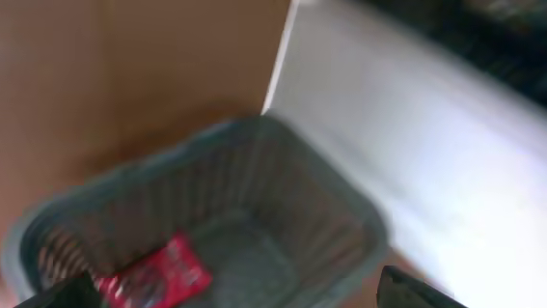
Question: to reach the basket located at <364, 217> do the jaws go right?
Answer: Yes

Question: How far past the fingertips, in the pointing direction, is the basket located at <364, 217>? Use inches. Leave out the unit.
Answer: 12.3

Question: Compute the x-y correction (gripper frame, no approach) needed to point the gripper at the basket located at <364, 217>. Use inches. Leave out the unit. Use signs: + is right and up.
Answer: 7.2, -7.3

